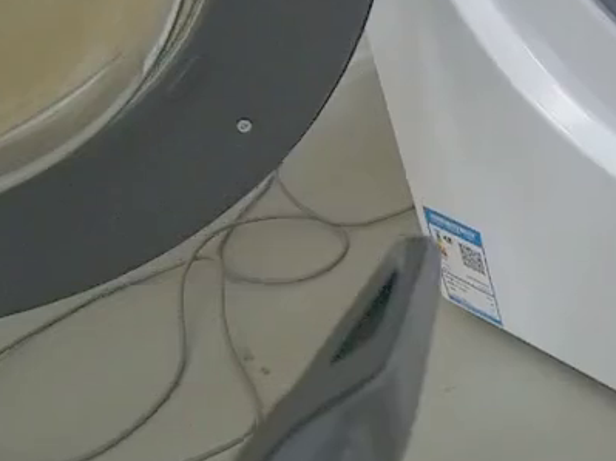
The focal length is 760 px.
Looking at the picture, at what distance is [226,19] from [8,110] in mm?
115

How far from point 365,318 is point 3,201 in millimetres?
394

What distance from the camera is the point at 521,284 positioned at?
0.57 metres

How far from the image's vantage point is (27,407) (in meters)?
0.82

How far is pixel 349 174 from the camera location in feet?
3.27

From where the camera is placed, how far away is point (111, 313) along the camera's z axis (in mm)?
905

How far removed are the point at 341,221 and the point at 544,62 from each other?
1.616 ft

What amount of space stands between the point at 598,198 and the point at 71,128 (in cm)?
29.1

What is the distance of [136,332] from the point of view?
865 millimetres

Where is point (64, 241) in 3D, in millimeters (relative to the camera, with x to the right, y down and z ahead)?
(-124, 5, 475)

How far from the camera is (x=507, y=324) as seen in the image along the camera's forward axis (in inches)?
24.69

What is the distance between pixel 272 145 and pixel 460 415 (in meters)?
0.29

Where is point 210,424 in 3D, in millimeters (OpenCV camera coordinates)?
(-78, 168, 725)

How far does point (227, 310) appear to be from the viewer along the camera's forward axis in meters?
0.85

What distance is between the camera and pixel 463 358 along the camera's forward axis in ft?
2.21

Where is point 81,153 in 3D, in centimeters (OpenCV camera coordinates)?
(-11.2, -4.1, 45.8)

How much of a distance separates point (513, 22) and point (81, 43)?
23.1cm

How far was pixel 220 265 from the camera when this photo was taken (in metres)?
0.92
